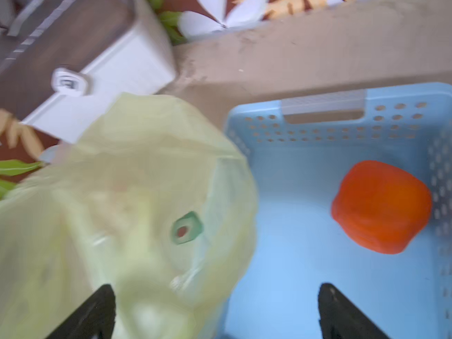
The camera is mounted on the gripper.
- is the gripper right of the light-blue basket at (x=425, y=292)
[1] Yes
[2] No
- 2
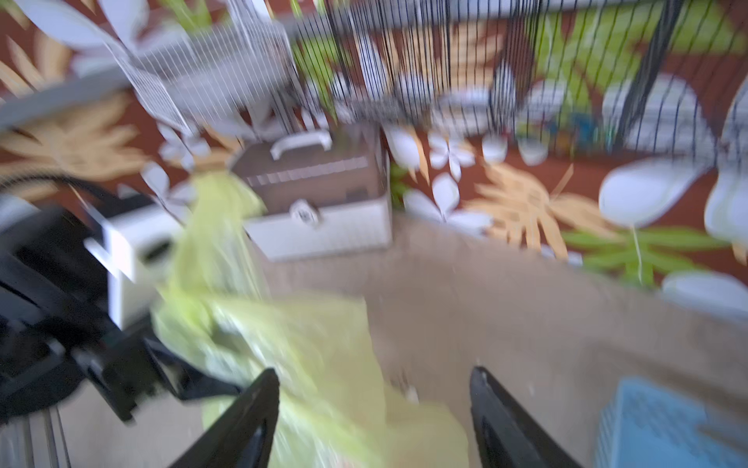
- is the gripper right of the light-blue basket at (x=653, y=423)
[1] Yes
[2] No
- 2
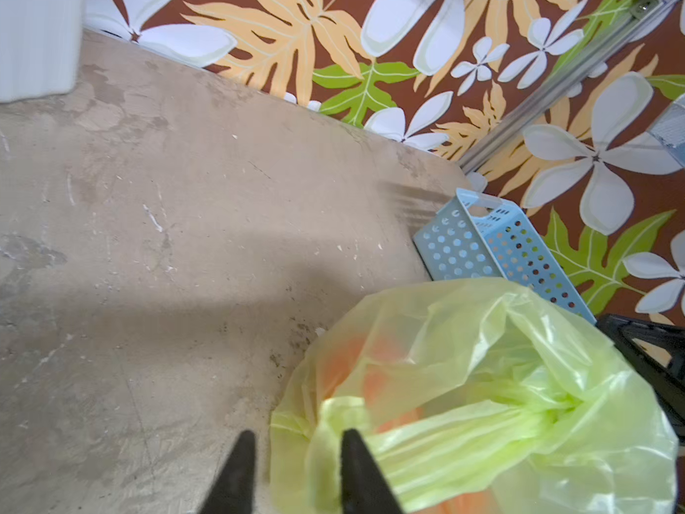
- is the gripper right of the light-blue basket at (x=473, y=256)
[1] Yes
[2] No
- 2
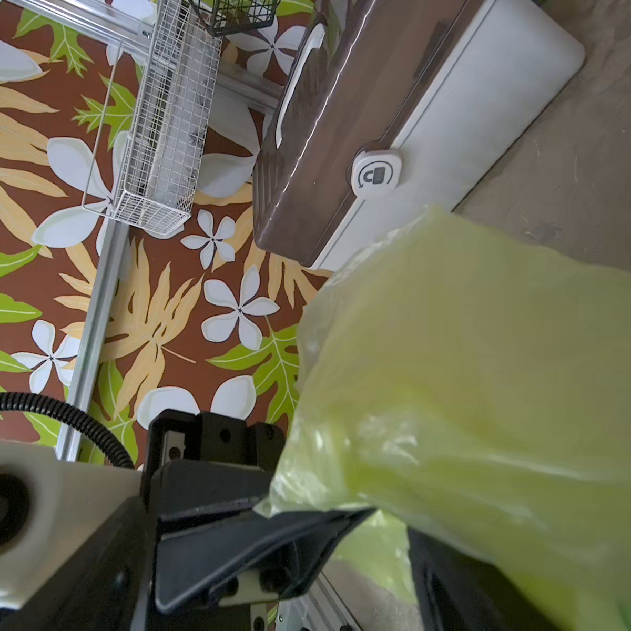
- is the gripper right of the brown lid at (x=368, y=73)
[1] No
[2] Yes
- 1
